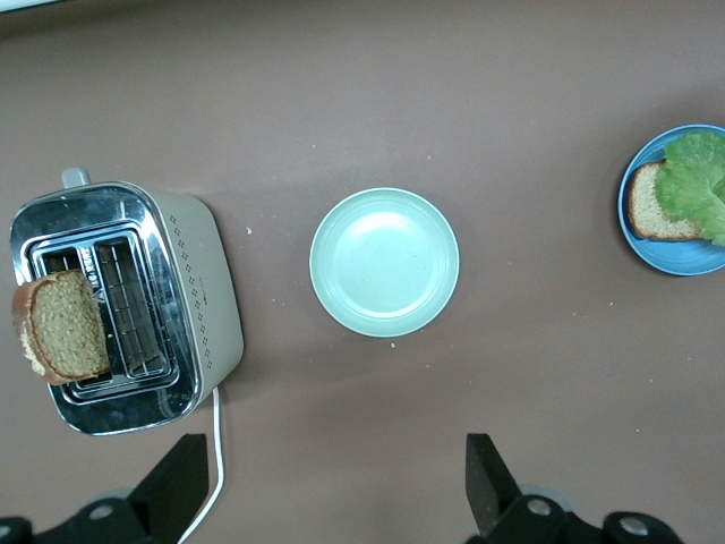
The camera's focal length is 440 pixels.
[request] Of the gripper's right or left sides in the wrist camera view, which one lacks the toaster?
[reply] right
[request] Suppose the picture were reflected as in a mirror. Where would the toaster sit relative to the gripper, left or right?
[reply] right
